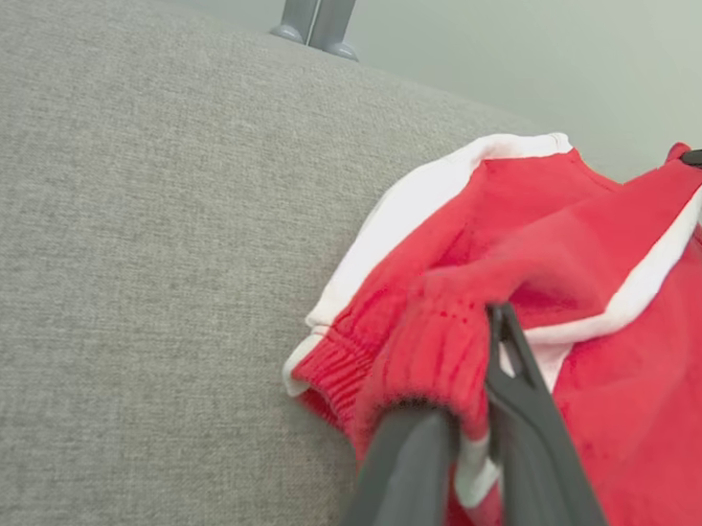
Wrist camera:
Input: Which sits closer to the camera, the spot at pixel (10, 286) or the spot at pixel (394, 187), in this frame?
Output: The spot at pixel (10, 286)
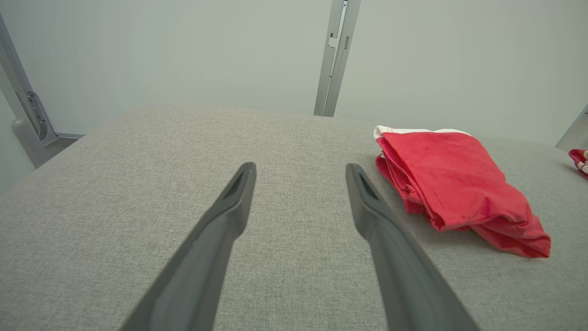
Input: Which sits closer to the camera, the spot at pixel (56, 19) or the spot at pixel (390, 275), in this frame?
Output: The spot at pixel (390, 275)
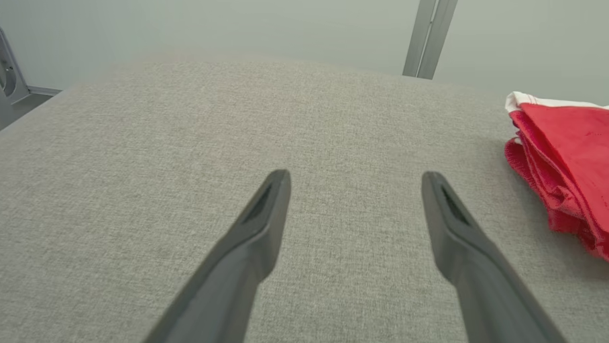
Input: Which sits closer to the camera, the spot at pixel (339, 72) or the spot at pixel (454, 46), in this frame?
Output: The spot at pixel (339, 72)
